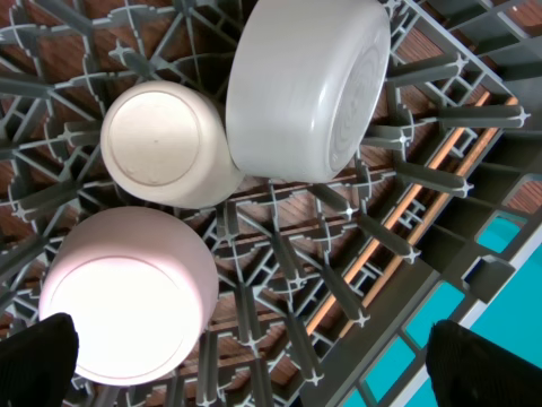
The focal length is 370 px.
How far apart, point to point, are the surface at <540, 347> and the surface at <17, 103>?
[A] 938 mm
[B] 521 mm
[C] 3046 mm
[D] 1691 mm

B

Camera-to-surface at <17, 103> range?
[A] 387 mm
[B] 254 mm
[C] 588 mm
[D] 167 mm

B

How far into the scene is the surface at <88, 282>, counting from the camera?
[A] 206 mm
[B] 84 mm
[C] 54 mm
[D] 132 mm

A

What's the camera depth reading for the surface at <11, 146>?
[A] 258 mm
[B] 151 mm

A

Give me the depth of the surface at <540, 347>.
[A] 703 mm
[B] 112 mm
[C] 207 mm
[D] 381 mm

D

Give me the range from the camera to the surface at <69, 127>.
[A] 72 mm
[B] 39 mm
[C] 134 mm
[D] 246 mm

D

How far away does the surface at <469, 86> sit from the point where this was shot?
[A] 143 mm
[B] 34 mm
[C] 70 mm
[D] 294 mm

D

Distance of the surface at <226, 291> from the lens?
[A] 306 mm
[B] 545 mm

A

